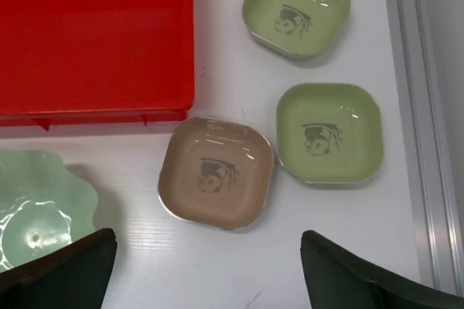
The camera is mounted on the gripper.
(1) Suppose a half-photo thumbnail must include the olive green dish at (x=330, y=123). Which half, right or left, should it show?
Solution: right
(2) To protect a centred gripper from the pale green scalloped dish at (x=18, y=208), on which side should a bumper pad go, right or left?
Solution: left
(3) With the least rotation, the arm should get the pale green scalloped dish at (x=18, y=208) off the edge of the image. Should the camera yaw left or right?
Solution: right
